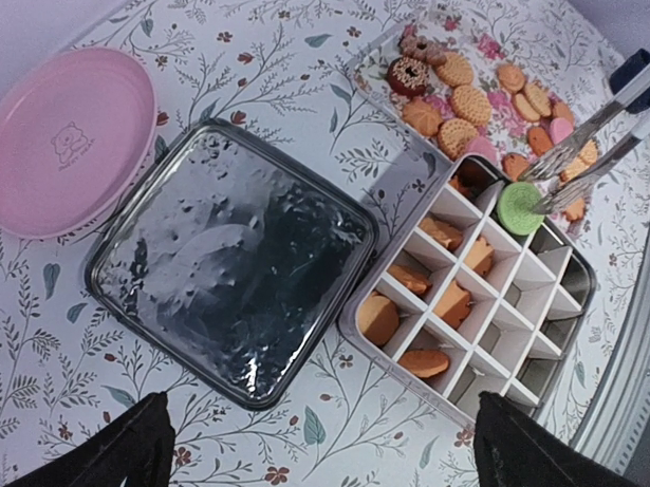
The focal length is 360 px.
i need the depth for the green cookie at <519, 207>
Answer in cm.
26.7 centimetres
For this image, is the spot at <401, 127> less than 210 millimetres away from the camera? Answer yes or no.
no
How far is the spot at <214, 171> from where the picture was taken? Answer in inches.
11.3 inches
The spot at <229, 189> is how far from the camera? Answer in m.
0.287 metres
